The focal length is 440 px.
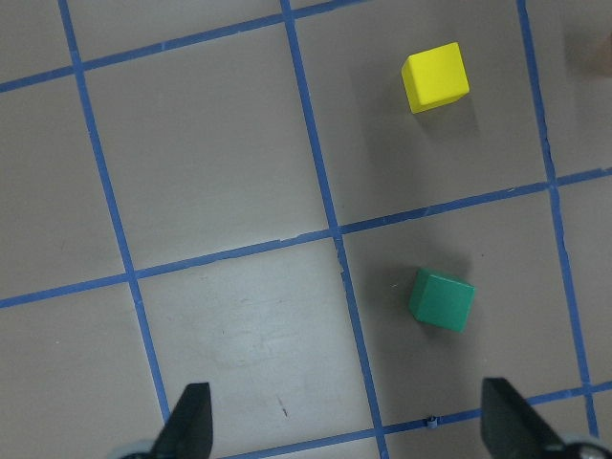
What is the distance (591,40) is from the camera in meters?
0.467

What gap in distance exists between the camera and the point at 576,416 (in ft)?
1.650

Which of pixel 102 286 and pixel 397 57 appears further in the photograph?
pixel 102 286

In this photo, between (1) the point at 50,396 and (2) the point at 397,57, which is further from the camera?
(1) the point at 50,396

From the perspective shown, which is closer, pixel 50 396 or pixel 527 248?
pixel 527 248

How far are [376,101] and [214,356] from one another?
340 mm

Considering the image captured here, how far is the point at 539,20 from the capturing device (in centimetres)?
46.7

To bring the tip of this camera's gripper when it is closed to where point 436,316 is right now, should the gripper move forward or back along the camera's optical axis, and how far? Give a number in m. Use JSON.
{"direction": "forward", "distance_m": 0.296}

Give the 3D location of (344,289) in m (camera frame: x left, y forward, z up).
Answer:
(-0.039, 0.500, -0.068)

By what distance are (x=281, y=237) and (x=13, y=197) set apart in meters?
0.310

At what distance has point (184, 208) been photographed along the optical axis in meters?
0.498

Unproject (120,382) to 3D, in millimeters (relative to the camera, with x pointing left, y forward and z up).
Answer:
(222, 519, -181)

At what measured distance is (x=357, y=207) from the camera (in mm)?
491

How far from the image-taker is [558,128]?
476 mm

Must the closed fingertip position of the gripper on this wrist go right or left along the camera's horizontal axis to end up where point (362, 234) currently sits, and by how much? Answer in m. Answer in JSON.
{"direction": "right", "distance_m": 0.047}

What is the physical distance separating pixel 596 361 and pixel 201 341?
44.9 cm

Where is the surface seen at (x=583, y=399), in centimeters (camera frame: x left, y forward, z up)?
(-31.1, 50.1, -19.4)

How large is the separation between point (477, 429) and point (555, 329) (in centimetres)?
14.5

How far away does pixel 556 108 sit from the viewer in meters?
0.474

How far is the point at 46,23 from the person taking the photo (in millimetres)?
486

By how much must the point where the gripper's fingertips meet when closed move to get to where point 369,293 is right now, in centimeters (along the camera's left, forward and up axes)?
(-5.5, 33.9, -1.4)

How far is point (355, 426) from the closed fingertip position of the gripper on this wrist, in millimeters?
395

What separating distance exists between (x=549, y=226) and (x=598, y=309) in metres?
0.110

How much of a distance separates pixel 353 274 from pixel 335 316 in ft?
0.169

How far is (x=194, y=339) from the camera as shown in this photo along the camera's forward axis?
51.1 centimetres
